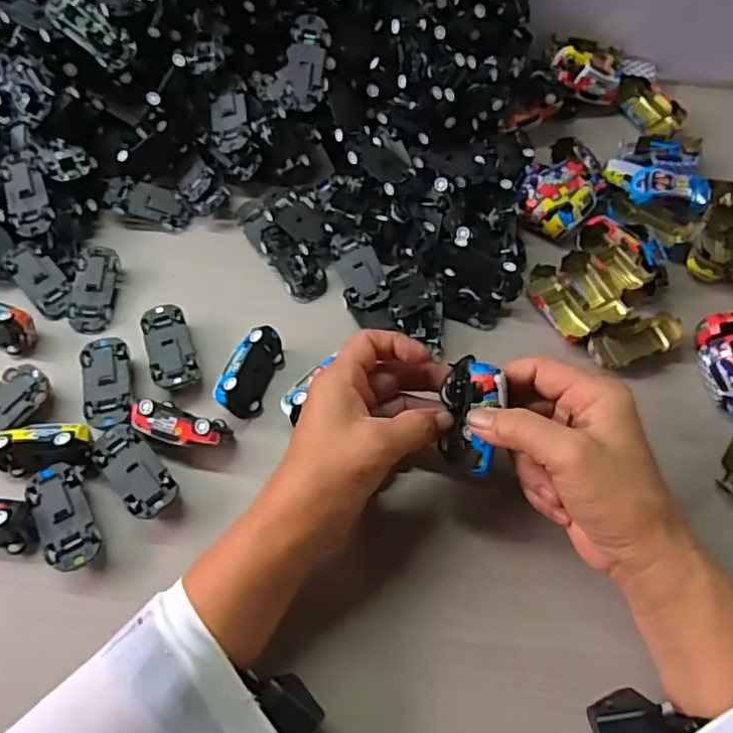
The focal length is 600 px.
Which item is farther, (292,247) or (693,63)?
(693,63)

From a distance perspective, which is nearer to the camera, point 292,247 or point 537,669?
point 537,669

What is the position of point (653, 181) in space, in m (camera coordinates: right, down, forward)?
(0.216, -0.139, 0.455)

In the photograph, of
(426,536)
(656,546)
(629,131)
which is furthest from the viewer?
(629,131)

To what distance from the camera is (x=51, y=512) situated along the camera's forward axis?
344 mm

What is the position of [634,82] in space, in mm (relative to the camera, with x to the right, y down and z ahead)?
(233, -247, 524)

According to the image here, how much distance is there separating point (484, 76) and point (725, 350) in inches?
10.14

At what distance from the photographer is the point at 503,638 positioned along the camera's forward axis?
1.102 ft

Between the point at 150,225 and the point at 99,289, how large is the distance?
73 millimetres

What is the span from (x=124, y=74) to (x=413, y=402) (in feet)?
1.092

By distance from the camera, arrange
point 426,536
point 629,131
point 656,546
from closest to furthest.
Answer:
1. point 656,546
2. point 426,536
3. point 629,131

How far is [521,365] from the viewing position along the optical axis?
0.337 metres

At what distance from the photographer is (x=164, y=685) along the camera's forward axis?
26.4 centimetres

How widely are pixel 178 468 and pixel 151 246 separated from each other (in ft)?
0.603

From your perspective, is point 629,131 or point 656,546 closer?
point 656,546

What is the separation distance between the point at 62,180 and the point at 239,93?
14.5cm

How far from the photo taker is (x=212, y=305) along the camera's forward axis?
17.01 inches

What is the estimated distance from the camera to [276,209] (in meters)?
0.449

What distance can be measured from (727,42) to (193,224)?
0.501m

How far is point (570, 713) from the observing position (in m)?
0.314

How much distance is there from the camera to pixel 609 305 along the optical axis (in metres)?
0.433

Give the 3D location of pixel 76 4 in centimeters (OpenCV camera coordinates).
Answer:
(-20.4, -25.4, 42.2)

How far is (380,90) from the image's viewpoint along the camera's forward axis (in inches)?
17.87
